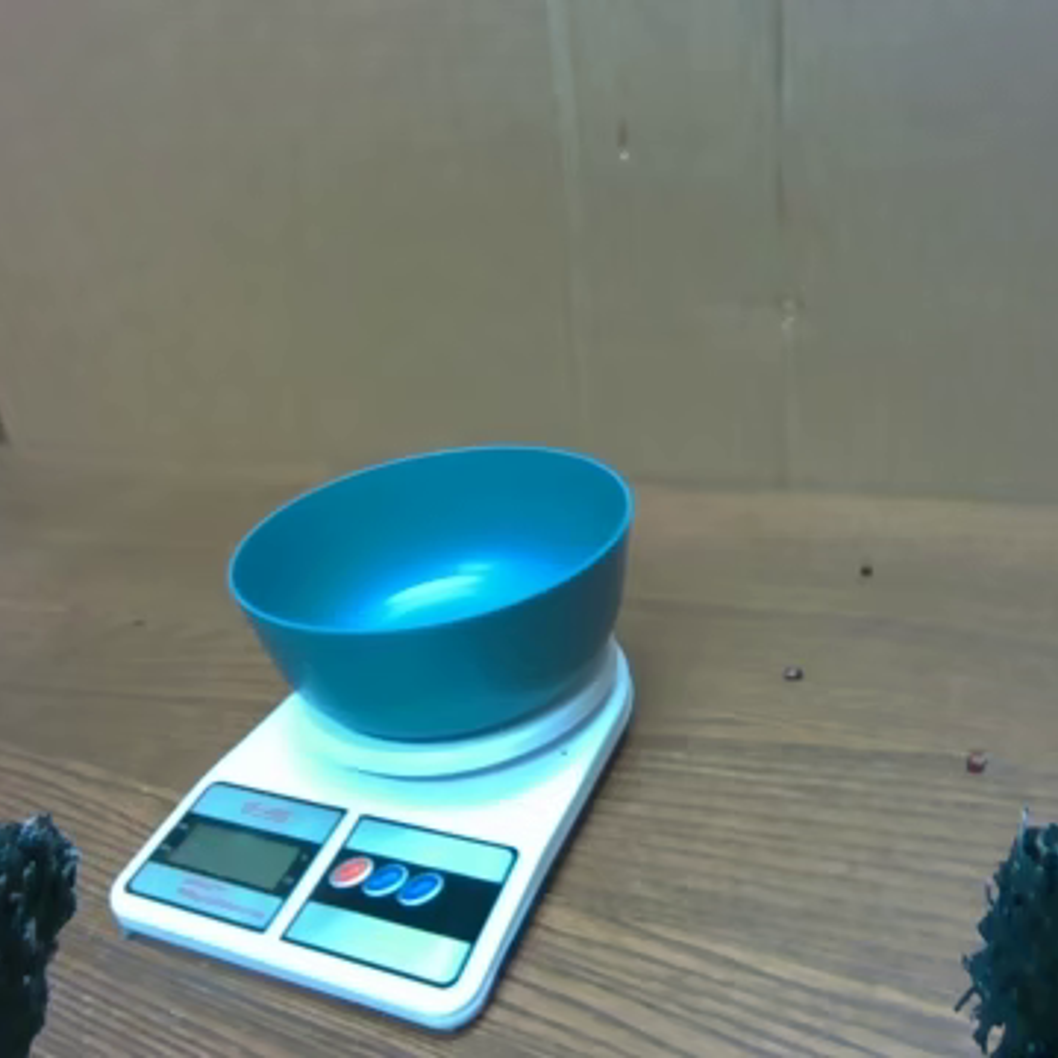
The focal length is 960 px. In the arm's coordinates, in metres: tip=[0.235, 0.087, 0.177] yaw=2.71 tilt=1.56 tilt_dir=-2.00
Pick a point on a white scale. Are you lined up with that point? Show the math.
White scale: pixel (342, 868)
Going straight down, the gripper lands: below the image
Offset right in the image ≈ -0.093 m
Offset up in the image ≈ 0.186 m
Image right, in the arm's axes = (cos(yaw), sin(yaw)) = (cos(2.71), sin(2.71)) = (-0.908, 0.418)
Image up, in the arm's axes = (-sin(yaw), cos(yaw)) = (-0.418, -0.908)
Move = offset right × image right + offset up × image up = -0.093 × (-0.908, 0.418) + 0.186 × (-0.418, -0.908) = (0.007, -0.208) m
New position = tip + move = (0.235, 0.087) + (0.007, -0.208) = (0.242, -0.121) m
Distance to move = √(0.007² + (-0.208)²) = 0.208 m
Lined up (within 0.02 m)? 0.208 ≥ 0.02, so no
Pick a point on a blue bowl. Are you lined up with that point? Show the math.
Blue bowl: pixel (424, 577)
Going straight down, the gripper lands: below the image
Offset right in the image ≈ -0.077 m
Offset up in the image ≈ 0.348 m
Image right, in the arm's axes = (cos(yaw), sin(yaw)) = (cos(2.71), sin(2.71)) = (-0.908, 0.418)
Image up, in the arm's axes = (-sin(yaw), cos(yaw)) = (-0.418, -0.908)
Move = offset right × image right + offset up × image up = -0.077 × (-0.908, 0.418) + 0.348 × (-0.418, -0.908) = (-0.076, -0.348) m
New position = tip + move = (0.235, 0.087) + (-0.076, -0.348) = (0.159, -0.261) m
Distance to move = √((-0.076)² + (-0.348)²) = 0.356 m
Lined up (within 0.02 m)? 0.356 ≥ 0.02, so no
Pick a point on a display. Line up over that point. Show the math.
Display: pixel (230, 853)
Going straight down, the gripper lands: below the image
Offset right in the image ≈ -0.140 m
Offset up in the image ≈ 0.201 m
Image right, in the arm's axes = (cos(yaw), sin(yaw)) = (cos(2.71), sin(2.71)) = (-0.908, 0.418)
Image up, in the arm's axes = (-sin(yaw), cos(yaw)) = (-0.418, -0.908)
Move = offset right × image right + offset up × image up = -0.140 × (-0.908, 0.418) + 0.201 × (-0.418, -0.908) = (0.043, -0.241) m
New position = tip + move = (0.235, 0.087) + (0.043, -0.241) = (0.278, -0.154) m
Distance to move = √(0.043² + (-0.241)²) = 0.245 m
Lined up before the move (within 0.02 m)? 0.245 ≥ 0.02, so no
